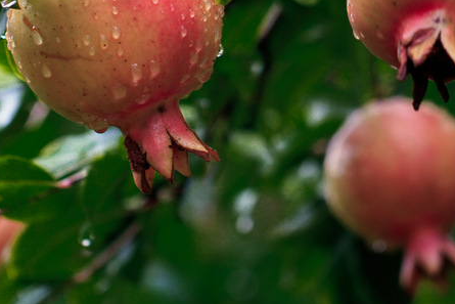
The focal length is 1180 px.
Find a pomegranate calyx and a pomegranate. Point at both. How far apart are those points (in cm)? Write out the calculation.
Pomegranate calyx: at (433, 53), depth ≈ 39.6 cm
Pomegranate: at (123, 38), depth ≈ 40.6 cm
Gap across the image ≈ 10.5 cm
Depth gap = 40.6 - 39.6 = 1.0 cm
Distance = sqrt(gap across the image^2 + depth gap^2) = sqrt(10.5^2 + 1.0^2) = 10.5 cm
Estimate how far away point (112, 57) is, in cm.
40.6
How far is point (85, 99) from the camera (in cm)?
41.4
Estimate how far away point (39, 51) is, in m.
0.417
